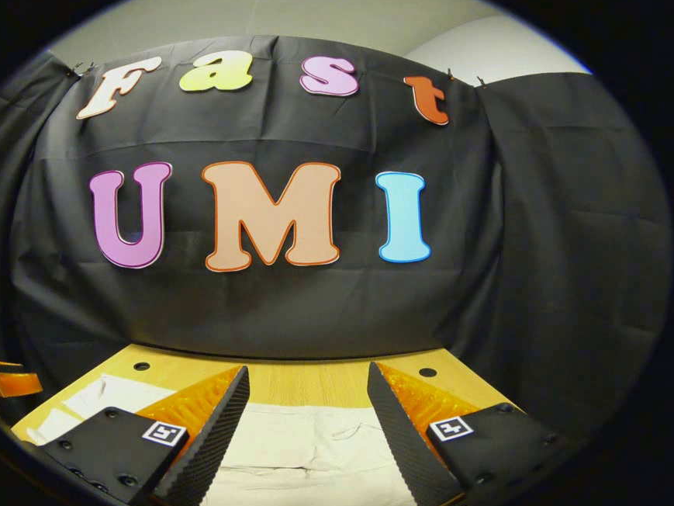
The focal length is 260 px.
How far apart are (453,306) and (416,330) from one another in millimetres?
161

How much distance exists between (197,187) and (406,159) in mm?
610

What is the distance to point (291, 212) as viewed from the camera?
23.87 inches

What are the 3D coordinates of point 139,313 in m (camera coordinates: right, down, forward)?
(-0.555, 0.191, 0.520)

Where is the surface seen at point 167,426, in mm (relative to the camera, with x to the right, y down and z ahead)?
(-65, 79, 58)

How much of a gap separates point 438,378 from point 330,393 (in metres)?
0.31

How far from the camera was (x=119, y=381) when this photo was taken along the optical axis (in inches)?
13.78

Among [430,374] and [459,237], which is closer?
[430,374]

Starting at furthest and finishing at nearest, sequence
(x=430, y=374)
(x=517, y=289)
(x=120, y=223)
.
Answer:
(x=517, y=289) → (x=430, y=374) → (x=120, y=223)

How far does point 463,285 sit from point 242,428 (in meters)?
0.78

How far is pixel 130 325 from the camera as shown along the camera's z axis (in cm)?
52.2

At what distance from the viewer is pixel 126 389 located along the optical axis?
13.20 inches

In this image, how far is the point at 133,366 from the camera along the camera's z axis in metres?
0.44

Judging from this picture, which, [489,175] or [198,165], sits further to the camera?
[489,175]

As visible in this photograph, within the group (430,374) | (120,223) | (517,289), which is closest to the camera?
(120,223)

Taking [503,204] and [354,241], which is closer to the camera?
[354,241]

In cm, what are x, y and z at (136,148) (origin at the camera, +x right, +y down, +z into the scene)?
(-55.3, -35.5, 47.5)

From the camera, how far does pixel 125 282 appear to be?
1.630 feet

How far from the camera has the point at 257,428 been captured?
35.5 cm

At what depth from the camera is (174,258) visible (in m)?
0.54

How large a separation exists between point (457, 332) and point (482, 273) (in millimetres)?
257

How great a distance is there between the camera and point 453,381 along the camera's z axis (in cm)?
55.2

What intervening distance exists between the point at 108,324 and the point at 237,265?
519mm
